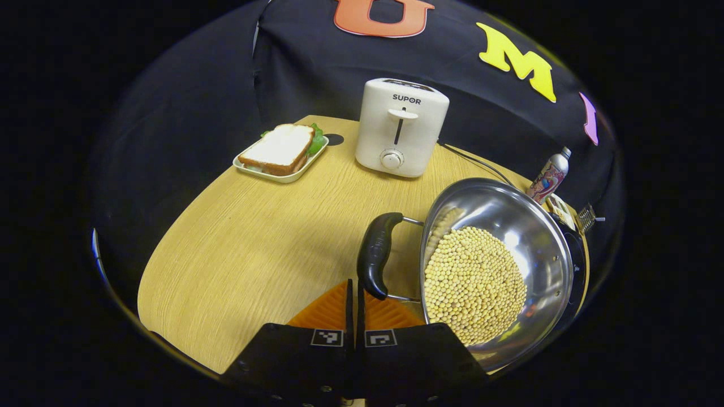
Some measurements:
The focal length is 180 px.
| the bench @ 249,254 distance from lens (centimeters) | 16 |
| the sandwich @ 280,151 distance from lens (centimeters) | 23 |
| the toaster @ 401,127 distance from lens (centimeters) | 20 |
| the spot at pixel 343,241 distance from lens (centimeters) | 19 |
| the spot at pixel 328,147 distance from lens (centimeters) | 31 |
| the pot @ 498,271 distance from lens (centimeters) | 16 |
